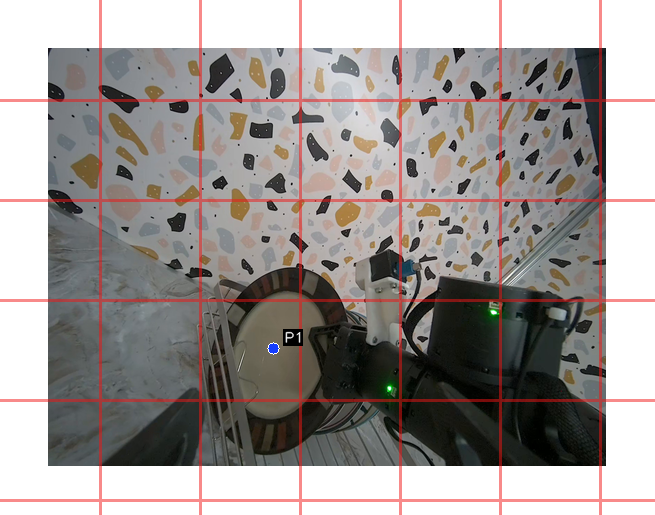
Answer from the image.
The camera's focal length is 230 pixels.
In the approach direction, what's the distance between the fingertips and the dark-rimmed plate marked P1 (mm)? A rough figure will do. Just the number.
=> 193
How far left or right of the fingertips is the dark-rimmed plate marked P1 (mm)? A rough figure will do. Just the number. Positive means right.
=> -61
